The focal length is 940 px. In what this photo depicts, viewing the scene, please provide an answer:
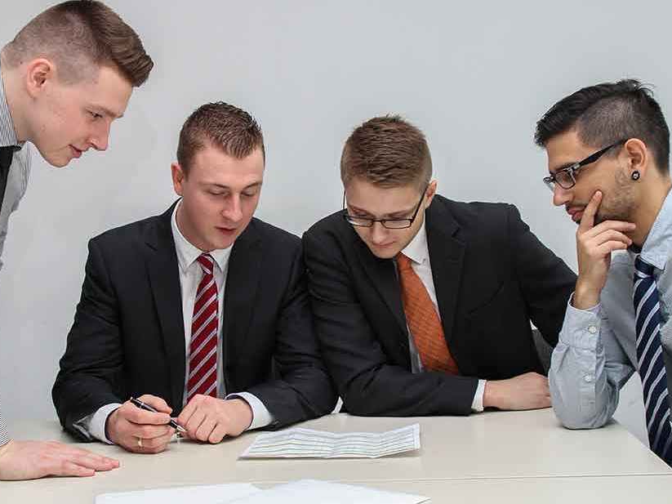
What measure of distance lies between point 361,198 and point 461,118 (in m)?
1.13

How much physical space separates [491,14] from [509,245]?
1151mm

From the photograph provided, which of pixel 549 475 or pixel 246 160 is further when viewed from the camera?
pixel 246 160

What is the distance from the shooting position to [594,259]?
6.81 ft

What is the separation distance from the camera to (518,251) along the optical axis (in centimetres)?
249

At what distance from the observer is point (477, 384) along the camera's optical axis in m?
2.29

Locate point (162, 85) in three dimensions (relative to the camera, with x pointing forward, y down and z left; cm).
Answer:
(335, -60, 62)

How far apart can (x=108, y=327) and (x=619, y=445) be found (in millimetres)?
1292

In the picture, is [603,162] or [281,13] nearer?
[603,162]

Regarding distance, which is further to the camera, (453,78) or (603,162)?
(453,78)

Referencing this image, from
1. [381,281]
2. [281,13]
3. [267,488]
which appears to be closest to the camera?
[267,488]

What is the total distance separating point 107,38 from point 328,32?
5.11 feet

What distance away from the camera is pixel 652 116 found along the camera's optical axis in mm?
2119

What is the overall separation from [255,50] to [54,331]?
49.3 inches

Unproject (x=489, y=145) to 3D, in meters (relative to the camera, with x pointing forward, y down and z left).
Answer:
(3.35, -0.38, -0.55)

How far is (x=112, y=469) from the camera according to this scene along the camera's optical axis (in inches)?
71.7

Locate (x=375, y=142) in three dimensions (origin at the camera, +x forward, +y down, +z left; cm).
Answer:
(236, -28, -10)

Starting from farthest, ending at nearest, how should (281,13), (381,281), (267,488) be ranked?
(281,13)
(381,281)
(267,488)

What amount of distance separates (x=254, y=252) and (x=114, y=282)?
0.38m

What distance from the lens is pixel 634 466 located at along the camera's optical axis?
5.72 ft

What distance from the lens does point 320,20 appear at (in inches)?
131

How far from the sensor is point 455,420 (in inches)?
87.7

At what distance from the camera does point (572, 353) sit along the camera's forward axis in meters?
2.12
